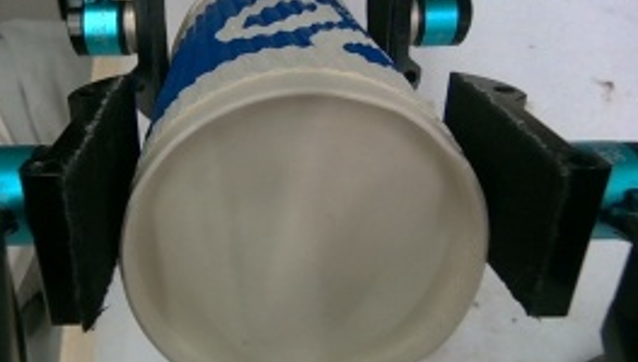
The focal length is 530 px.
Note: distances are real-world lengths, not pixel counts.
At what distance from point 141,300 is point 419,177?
0.162 ft

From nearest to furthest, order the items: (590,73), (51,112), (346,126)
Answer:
(346,126) < (590,73) < (51,112)

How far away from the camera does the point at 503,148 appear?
0.091 metres

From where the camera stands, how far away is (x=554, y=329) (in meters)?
0.250

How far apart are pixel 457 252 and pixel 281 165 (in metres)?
0.033

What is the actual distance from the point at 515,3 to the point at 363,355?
0.272 meters

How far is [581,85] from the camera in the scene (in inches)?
11.69

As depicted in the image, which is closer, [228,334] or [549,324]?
[228,334]

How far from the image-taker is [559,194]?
0.078 m

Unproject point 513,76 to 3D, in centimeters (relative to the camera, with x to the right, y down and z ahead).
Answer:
(10.2, -5.7, 29.2)

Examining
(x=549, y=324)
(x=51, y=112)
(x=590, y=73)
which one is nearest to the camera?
(x=549, y=324)

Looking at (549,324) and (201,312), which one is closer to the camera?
(201,312)

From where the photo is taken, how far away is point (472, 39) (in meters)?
0.296

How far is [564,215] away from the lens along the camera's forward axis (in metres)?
0.079

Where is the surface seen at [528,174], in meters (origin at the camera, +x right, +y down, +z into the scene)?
(0.031, -0.001, 0.085)

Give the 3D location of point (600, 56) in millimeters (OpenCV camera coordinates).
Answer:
(153, -69, 306)

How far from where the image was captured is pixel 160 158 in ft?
0.246

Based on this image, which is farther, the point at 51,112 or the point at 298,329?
the point at 51,112

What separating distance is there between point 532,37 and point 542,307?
0.823 ft

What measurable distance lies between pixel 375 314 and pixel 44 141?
0.311 metres

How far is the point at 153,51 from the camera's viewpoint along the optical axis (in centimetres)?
13.2

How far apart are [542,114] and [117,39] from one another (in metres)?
0.230

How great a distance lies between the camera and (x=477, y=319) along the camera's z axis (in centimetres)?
24.5
